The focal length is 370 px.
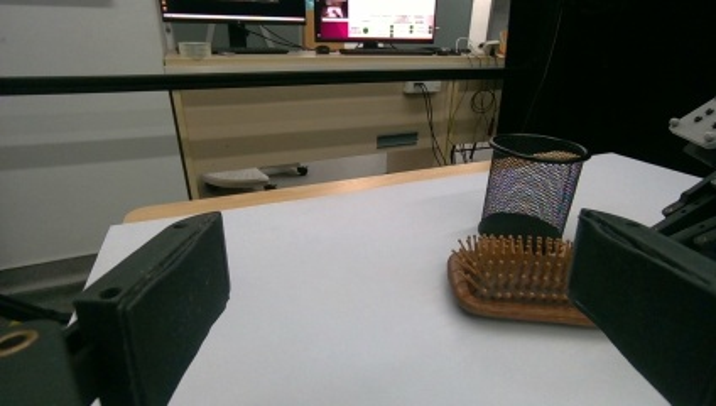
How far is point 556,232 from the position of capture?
0.35 meters

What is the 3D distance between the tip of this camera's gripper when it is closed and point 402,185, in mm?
413

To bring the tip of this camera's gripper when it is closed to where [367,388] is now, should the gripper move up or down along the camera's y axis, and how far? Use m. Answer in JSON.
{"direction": "down", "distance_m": 0.102}

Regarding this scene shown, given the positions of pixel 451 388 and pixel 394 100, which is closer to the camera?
pixel 451 388

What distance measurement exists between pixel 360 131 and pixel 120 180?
937 mm

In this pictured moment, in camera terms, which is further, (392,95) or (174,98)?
(392,95)

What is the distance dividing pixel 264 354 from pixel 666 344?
0.22 metres

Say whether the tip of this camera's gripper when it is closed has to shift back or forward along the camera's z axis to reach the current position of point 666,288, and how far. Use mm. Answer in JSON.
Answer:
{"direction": "back", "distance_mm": 48}

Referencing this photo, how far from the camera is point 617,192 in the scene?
0.51 metres

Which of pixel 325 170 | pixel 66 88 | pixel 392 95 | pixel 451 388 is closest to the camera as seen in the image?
pixel 451 388

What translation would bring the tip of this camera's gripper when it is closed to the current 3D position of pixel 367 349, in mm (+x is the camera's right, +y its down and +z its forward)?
(-4, 89, 129)

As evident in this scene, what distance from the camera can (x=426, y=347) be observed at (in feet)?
0.80

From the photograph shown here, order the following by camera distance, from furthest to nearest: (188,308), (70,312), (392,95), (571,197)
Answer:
(392,95) → (70,312) → (571,197) → (188,308)

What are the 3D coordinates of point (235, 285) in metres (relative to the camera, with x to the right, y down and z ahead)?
(-0.102, 0.068, 0.303)

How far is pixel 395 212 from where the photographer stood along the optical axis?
439 mm

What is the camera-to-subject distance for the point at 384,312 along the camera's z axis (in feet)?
0.91

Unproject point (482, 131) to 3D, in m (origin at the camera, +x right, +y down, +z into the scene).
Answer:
(0.619, -0.361, 1.844)

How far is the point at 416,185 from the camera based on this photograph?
522mm

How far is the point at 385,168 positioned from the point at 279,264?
215.7 centimetres

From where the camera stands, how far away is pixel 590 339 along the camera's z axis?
0.834 feet

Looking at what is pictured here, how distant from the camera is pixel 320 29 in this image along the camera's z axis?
169.7 cm

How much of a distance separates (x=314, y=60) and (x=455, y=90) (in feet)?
2.21

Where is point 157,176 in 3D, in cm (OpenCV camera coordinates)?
(-73.3, -9.5, 132.7)

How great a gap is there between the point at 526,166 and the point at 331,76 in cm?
93.3

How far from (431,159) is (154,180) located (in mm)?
1230

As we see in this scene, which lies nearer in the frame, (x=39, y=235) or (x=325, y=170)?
(x=39, y=235)

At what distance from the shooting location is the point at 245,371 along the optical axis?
0.735 ft
